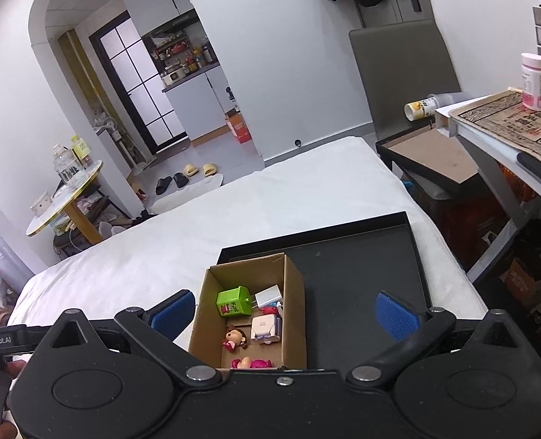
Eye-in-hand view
[request] Along the viewing direction, how far away is the shelf @ (503, 127) (millimetres)? Digits only.
[reply] 274
[request] how far between the shelf @ (503, 127) and point (173, 67)
(Unit: millimetres) Digits only.
[reply] 3088
[request] Work out how far point (88, 162) is from the grey chair @ (405, 70). (Unit: millimetres) Digits only.
[reply] 1450
[request] If I'm looking through this camera, how far away is point (441, 147) (millimetres)? Digits only.
[reply] 695
[request] What's the as-the-crow-flies distance from point (254, 363) to point (463, 134) (millimetres)? Digits only.
[reply] 478
[request] How far does the camera sit from the grey chair @ (405, 70) (millimetres)? Digits only.
[reply] 794
[request] Where along the depth axis is point (359, 257), counting from the camera (millimetres)? Digits only.
[reply] 507
[request] I'd like the distance from the camera to point (88, 162). (Unit: millimetres) Digits only.
[reply] 1184
